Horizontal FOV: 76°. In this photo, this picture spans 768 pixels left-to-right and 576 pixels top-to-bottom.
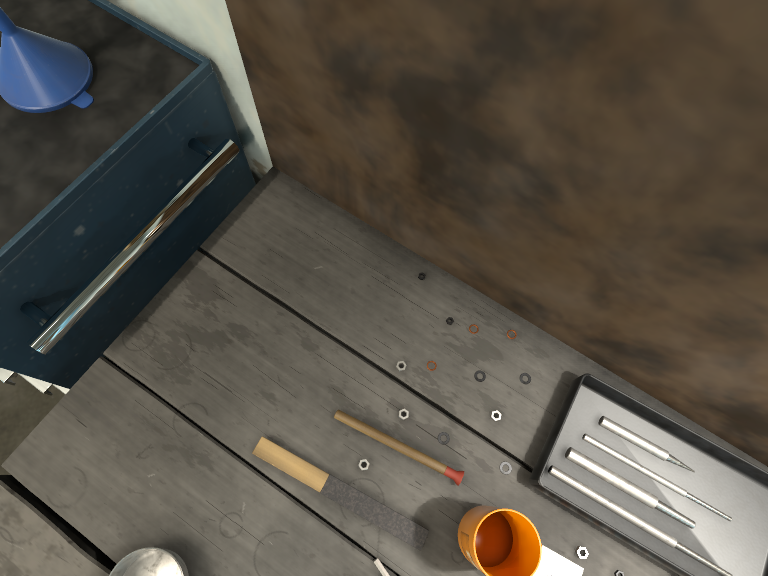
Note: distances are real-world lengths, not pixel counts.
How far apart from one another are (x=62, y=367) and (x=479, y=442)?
2.008 feet

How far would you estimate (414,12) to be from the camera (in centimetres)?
38.8

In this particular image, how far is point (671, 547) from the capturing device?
1.986 feet

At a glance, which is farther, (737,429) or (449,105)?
(737,429)

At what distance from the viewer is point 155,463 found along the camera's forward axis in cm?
62.0

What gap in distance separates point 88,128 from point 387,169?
1.237ft

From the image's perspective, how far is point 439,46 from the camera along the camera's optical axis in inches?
15.79

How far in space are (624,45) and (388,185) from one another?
13.62 inches

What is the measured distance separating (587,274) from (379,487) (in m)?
0.362

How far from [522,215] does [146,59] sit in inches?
21.08

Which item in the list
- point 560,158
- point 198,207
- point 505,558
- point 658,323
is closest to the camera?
point 560,158

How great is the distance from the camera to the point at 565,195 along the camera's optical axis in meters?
0.456

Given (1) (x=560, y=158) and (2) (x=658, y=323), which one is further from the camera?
(2) (x=658, y=323)

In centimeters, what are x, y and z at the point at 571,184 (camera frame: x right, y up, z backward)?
(16.9, 9.3, -44.0)

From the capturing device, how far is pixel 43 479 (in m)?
0.608

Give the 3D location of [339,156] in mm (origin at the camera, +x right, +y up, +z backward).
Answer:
(-58, 172, -638)

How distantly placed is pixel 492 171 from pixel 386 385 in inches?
12.78

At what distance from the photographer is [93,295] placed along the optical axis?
0.603 meters

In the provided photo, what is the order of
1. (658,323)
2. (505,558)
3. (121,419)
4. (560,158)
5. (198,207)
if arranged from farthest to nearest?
(198,207) > (121,419) > (505,558) > (658,323) > (560,158)

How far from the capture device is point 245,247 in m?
0.735

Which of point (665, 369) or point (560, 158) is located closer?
point (560, 158)

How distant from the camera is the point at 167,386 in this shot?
655 mm

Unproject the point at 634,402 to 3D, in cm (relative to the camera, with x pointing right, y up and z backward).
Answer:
(32.7, -14.9, -63.8)
